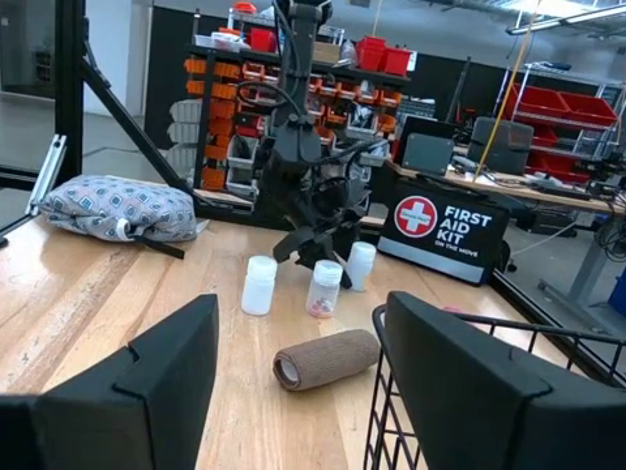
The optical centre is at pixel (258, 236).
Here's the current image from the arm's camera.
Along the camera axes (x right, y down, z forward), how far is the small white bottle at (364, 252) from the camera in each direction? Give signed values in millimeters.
(146, 21, 589)
